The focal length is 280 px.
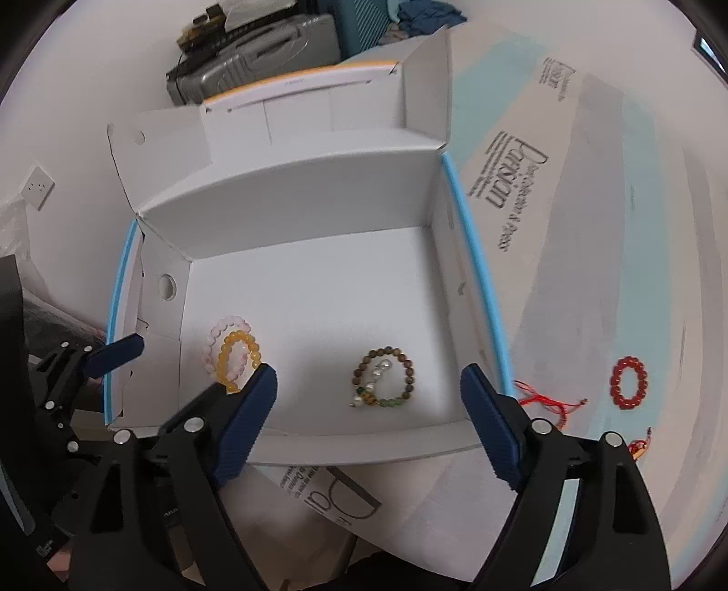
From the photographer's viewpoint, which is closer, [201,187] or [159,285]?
[201,187]

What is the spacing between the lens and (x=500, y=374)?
0.152 metres

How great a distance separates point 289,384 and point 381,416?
0.320 feet

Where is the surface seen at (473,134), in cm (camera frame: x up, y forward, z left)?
(27.8, 40.1, -17.7)

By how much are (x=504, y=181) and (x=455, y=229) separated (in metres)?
0.225

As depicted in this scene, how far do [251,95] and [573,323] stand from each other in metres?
0.564

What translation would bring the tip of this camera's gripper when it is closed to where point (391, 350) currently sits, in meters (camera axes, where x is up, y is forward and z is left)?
(-0.017, 0.142, -0.019)

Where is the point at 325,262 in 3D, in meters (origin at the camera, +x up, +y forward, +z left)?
(0.038, 0.313, 0.052)

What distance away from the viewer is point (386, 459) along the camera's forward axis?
13.7 centimetres

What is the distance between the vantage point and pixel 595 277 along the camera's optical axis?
0.953 feet

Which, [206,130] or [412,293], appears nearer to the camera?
[412,293]

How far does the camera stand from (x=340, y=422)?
252mm

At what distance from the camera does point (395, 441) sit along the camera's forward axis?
0.188 m

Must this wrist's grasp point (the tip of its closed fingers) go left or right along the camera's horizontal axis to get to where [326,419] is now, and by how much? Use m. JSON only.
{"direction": "left", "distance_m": 0.044}

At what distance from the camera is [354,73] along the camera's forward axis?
1.088ft

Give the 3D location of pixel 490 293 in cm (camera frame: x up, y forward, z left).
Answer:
(0.1, 16.8, -7.6)

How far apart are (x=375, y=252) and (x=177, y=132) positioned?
0.347m

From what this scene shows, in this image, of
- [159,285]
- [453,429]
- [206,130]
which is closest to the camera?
[453,429]

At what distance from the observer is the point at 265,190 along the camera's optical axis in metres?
0.242

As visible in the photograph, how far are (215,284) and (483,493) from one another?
1.283 ft

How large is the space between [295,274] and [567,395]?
0.340 meters

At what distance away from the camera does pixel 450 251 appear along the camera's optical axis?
0.241 metres

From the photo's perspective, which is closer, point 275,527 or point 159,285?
point 275,527

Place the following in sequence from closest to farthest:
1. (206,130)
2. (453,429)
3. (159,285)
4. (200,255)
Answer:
(453,429), (159,285), (200,255), (206,130)

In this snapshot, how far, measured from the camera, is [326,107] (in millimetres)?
365

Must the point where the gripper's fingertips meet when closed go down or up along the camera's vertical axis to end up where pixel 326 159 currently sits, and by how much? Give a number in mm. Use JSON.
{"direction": "up", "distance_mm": 154}

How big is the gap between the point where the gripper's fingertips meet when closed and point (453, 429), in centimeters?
12.3
